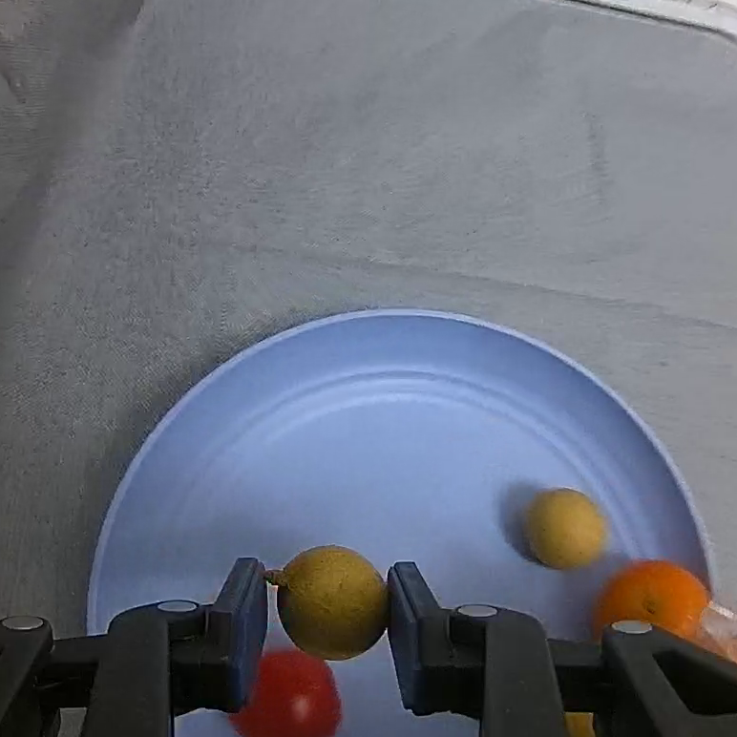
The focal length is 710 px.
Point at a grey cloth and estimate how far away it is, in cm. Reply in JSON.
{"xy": [446, 169], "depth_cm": 28.5}
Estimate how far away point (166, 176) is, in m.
0.264
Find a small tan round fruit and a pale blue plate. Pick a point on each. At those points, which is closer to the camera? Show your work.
Small tan round fruit: pixel (333, 602), depth ≈ 12.9 cm
Pale blue plate: pixel (370, 398), depth ≈ 22.9 cm
Comparison: 12.9 < 22.9
Closer to the camera: small tan round fruit
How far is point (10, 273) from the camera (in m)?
0.218
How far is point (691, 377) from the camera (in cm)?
26.2
